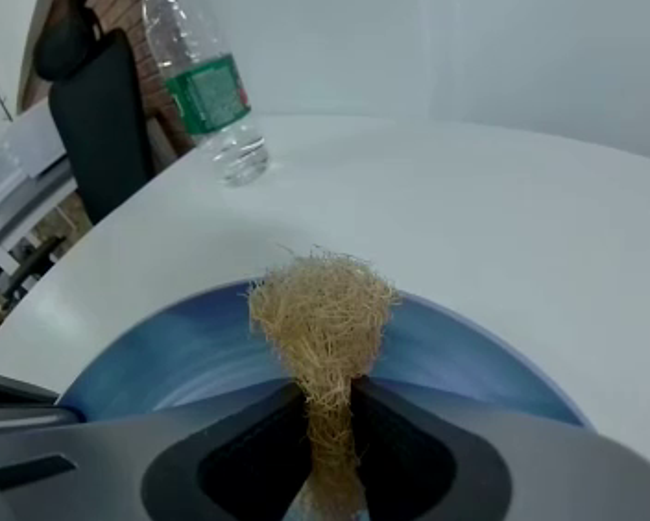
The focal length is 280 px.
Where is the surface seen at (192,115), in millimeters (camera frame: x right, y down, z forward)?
(-114, -122, 208)

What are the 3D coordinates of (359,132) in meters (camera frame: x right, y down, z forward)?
(0.038, -0.142, 0.288)

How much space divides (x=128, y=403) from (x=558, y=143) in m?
0.365

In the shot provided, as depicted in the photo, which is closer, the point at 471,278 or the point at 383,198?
the point at 471,278

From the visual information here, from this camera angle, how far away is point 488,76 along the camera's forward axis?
229mm

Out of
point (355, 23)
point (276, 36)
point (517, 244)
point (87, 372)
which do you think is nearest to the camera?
point (87, 372)

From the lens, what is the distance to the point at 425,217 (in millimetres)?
185

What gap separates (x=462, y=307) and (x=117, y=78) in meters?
0.672

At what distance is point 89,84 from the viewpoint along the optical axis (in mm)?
448

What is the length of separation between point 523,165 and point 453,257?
0.116 meters

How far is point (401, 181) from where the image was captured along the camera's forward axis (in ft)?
0.703

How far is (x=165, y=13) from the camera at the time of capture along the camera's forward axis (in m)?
0.154

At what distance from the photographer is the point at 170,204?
28.7 centimetres

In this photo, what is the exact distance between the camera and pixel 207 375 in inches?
5.23

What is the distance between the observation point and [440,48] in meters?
0.229

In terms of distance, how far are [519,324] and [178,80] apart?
28.8 centimetres

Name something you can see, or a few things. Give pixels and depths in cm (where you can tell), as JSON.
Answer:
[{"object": "sponge", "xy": [320, 303]}, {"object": "bottle", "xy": [207, 80], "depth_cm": 19.1}, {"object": "plate", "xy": [150, 357], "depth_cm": 12.8}]

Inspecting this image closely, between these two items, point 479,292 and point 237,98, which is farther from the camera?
point 237,98
